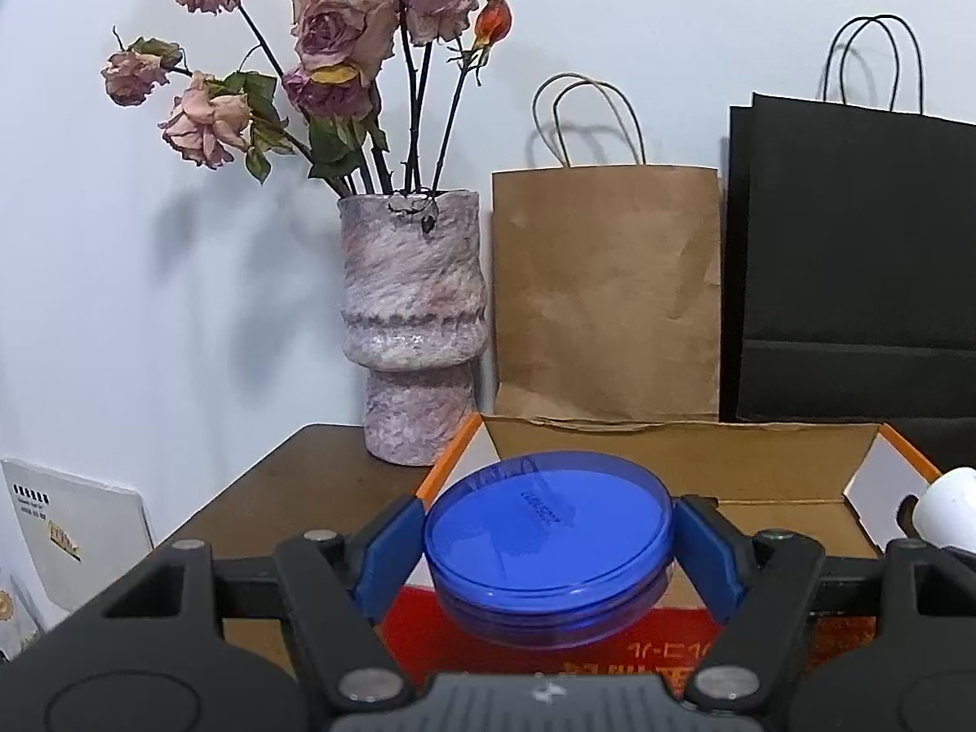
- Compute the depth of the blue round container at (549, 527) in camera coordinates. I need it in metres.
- about 0.142 metres
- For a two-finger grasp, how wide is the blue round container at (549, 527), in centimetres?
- about 5.8 centimetres
